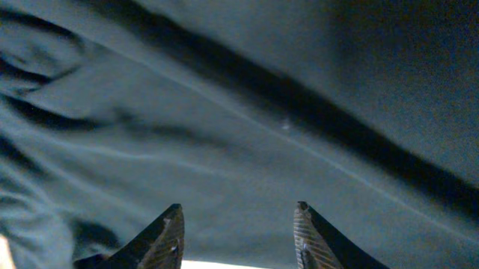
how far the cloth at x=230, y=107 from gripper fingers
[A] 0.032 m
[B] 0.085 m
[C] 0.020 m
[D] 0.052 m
B
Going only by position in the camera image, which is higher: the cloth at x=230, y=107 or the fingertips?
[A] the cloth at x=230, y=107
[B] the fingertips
A
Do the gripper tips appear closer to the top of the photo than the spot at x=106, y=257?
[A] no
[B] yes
B
